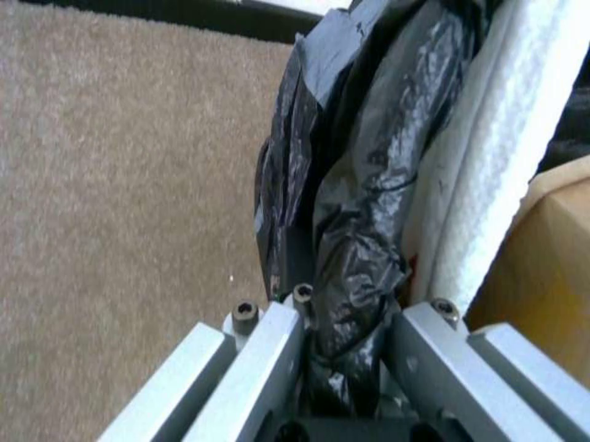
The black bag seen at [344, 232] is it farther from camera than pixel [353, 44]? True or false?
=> False
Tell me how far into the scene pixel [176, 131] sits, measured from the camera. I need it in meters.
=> 0.407 meters
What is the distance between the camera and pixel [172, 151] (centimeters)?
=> 39.9 centimeters
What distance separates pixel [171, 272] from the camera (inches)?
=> 14.6 inches
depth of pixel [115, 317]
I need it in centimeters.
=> 33.5 centimeters
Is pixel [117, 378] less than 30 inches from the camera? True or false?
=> True
